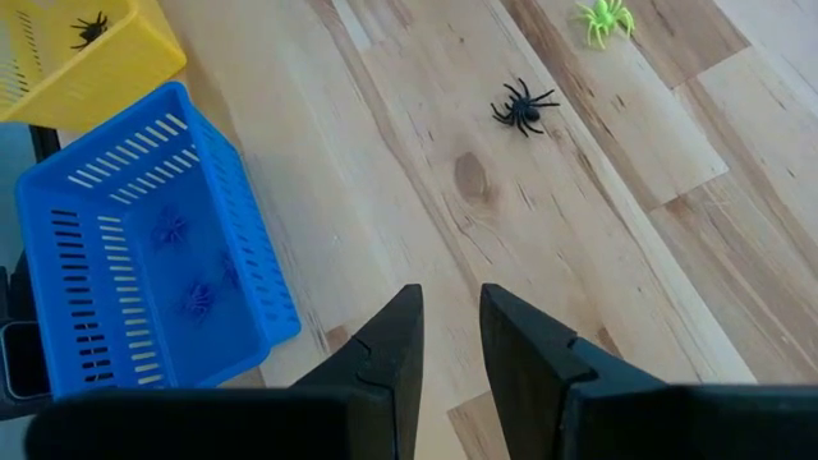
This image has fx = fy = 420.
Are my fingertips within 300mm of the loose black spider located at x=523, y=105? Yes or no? yes
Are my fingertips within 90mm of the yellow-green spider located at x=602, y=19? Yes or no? no
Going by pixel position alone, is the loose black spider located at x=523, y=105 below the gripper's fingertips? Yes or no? no
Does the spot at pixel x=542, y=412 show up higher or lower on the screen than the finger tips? lower
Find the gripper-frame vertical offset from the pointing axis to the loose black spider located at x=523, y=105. up by 40mm
